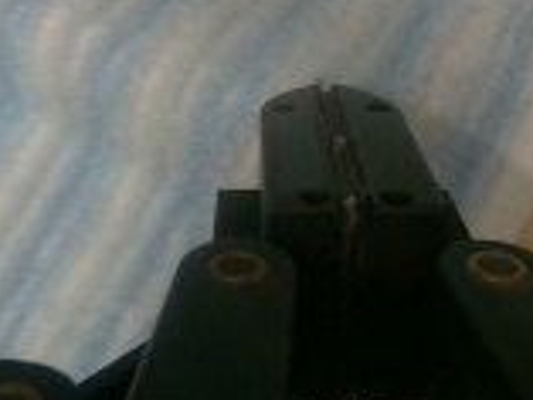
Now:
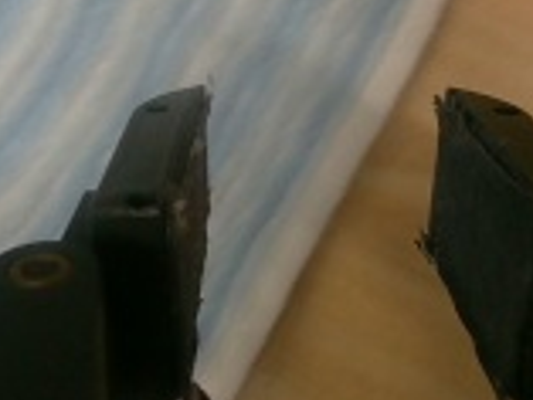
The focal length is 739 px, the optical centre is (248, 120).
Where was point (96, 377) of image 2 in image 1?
on the gripper
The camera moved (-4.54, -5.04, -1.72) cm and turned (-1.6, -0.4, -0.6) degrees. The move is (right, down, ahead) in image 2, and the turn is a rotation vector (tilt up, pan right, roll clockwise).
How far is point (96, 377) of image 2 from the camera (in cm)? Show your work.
In image 1: it moves with the camera, so can't triangulate
Estimated depth ~ 5.8 cm
